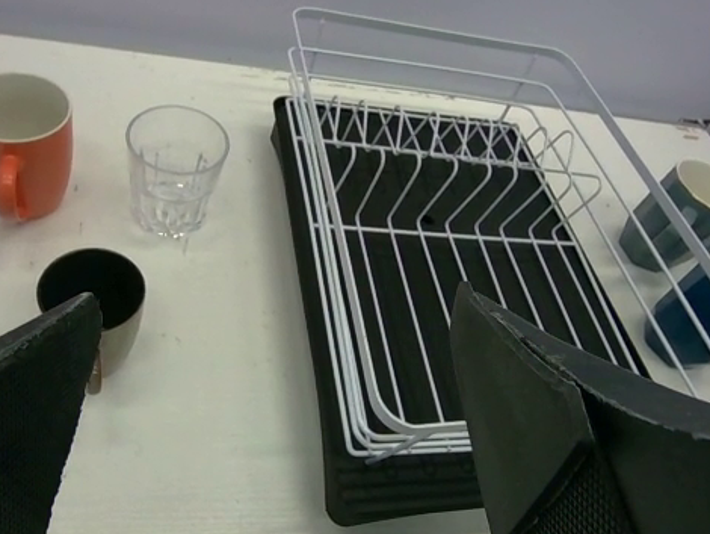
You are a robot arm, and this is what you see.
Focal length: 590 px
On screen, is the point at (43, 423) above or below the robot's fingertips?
below
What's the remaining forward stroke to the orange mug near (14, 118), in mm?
303
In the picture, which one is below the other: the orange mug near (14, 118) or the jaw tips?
the jaw tips
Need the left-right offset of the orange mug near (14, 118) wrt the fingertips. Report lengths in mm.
223 left
